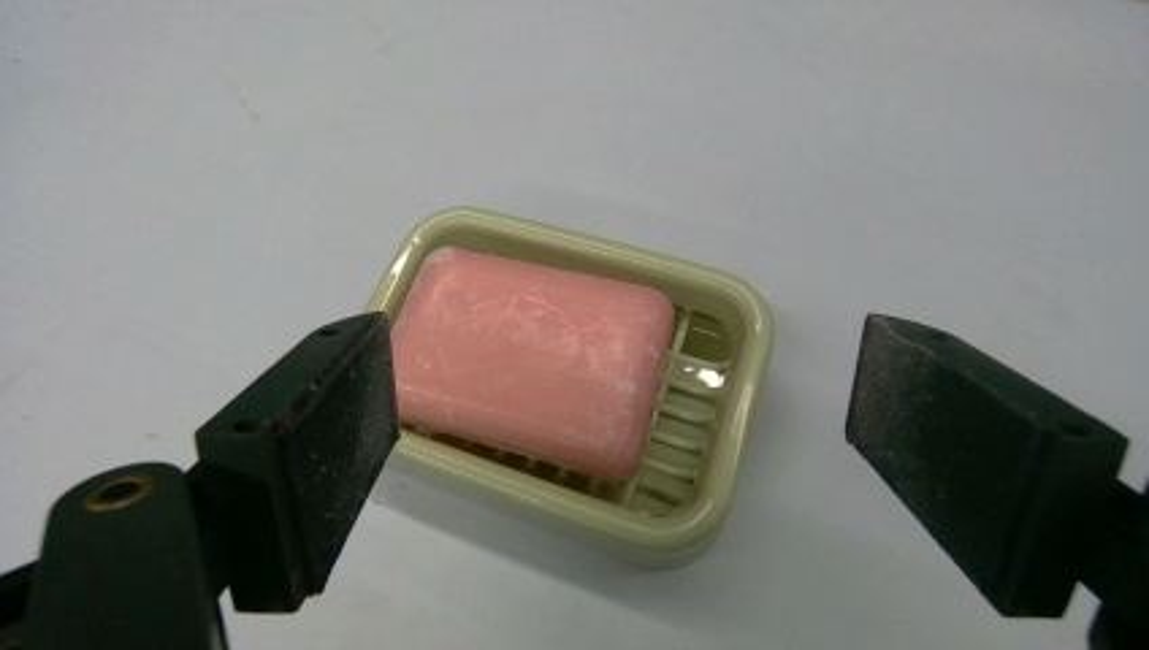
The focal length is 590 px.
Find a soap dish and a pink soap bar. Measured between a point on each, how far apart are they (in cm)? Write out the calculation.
Soap dish: at (651, 518), depth ≈ 15.1 cm
Pink soap bar: at (529, 342), depth ≈ 16.1 cm
Gap across the image ≈ 5.5 cm
Depth gap = 16.1 - 15.1 = 1.0 cm
Distance = sqrt(gap across the image^2 + depth gap^2) = sqrt(5.5^2 + 1.0^2) = 5.6 cm
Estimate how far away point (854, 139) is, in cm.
23.8
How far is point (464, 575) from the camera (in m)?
0.177
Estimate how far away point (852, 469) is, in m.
0.181
